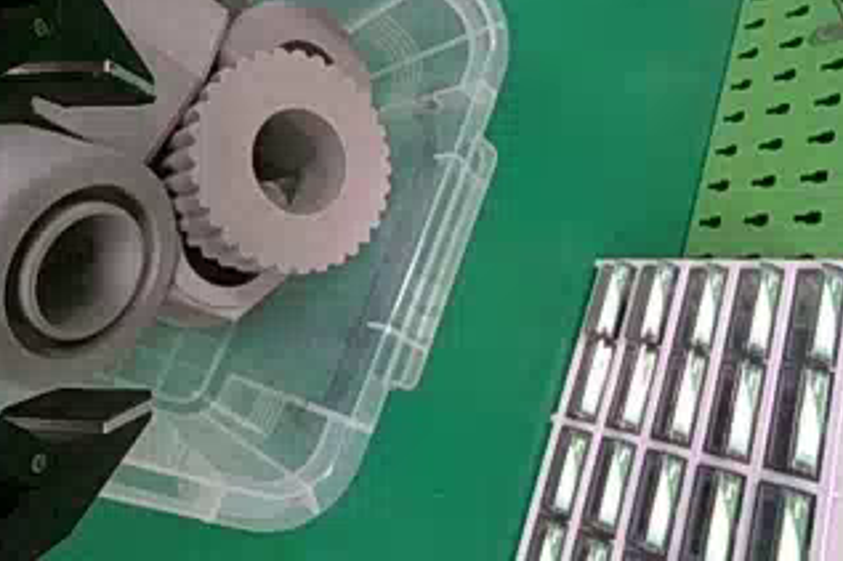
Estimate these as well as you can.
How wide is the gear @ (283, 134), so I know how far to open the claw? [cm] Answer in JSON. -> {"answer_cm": 11.1}
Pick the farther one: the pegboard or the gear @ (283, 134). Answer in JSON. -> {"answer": "pegboard"}
